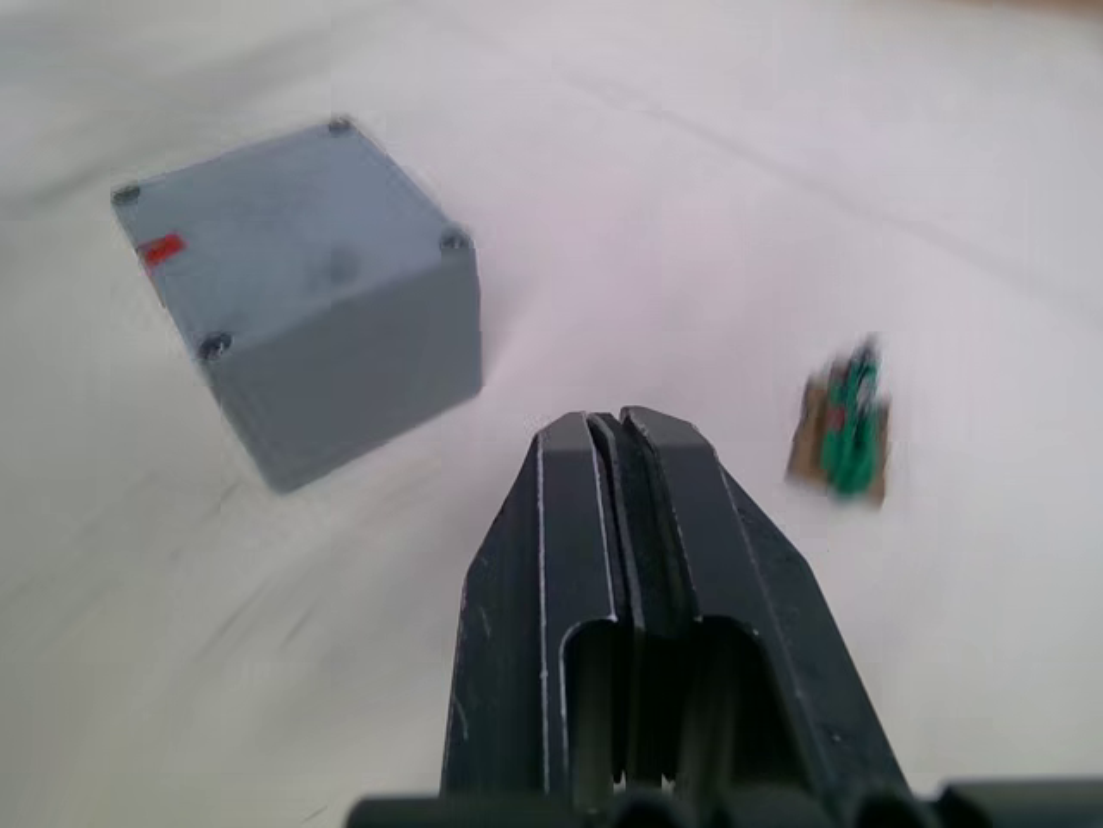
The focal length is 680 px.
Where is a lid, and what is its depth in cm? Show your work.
Position in the image: (285, 216)
Endpoints: (153, 281), (402, 174)
Size in pixels = √((402 - 153)² + (281 - 174)²) = 271 px
Real size ≈ 6.9 cm
Depth = focal length × real size / size in pixels = 680 × 6.9 / 271 = 17.3 cm
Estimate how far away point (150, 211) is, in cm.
16.8
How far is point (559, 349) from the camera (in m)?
0.220
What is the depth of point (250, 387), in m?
0.150
